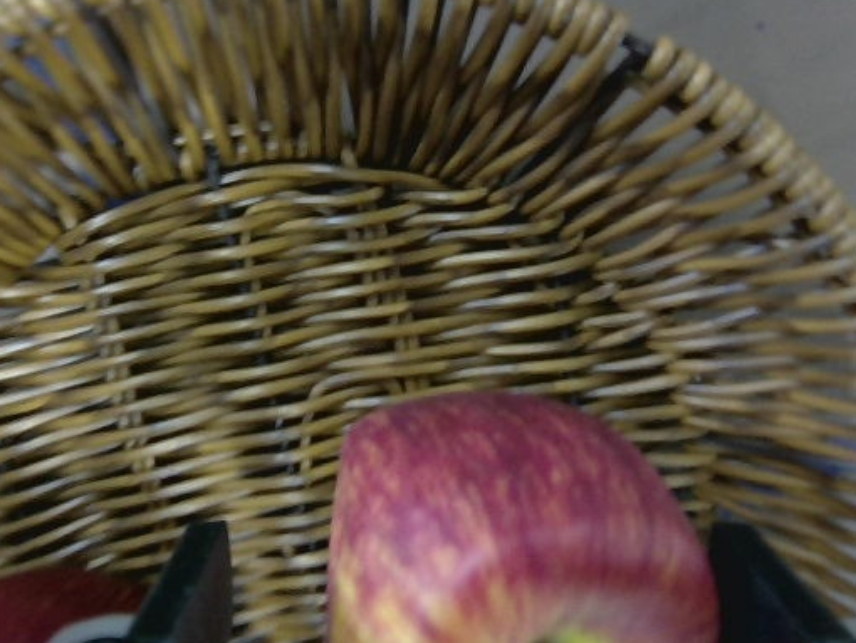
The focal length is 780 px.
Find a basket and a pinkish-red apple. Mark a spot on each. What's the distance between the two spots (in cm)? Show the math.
Basket: at (202, 200), depth ≈ 18.4 cm
Pinkish-red apple: at (514, 553), depth ≈ 12.5 cm
Gap in the image plane ≈ 9.0 cm
Depth gap = 18.4 - 12.5 = 5.9 cm
Total distance = √(gap in the image plane² + depth gap²) = √(9.0² + 5.9²) = 10.8 cm
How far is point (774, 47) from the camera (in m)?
0.182
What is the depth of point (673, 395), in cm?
19.5
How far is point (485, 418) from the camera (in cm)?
14.4
